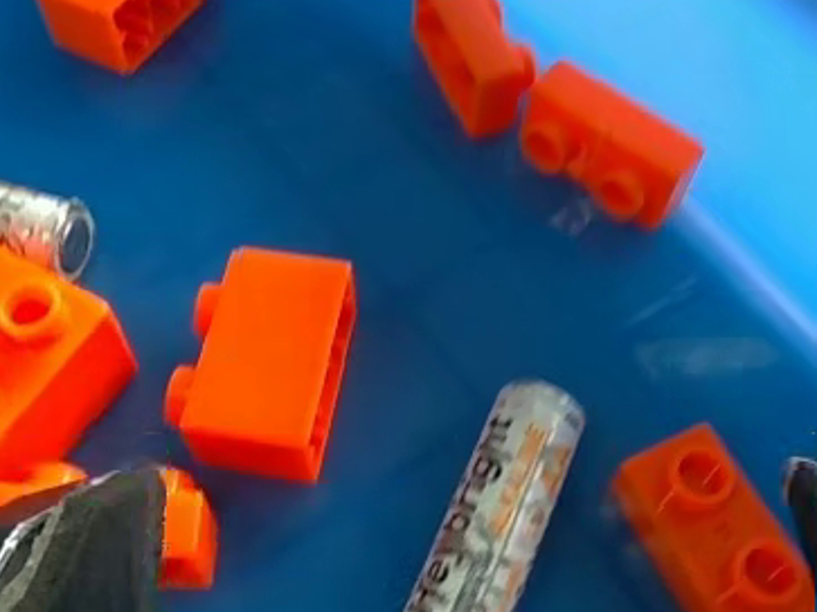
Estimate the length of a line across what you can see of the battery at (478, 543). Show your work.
Real size: about 1.3 cm
Edges: (441, 527), (530, 565)
Size in pixels = sqrt((530 - 441)^2 + (565 - 527)^2) = 97 px
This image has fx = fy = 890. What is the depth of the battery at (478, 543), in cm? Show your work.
Depth = focal length * real size / size in pixels = 890 * 1.3 / 97 = 11.9 cm
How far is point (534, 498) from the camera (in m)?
0.13
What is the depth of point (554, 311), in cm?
15.0
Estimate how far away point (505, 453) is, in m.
0.13
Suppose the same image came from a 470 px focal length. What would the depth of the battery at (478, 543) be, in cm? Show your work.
Depth = focal length * real size / size in pixels = 470 * 1.3 / 97 = 6.3 cm
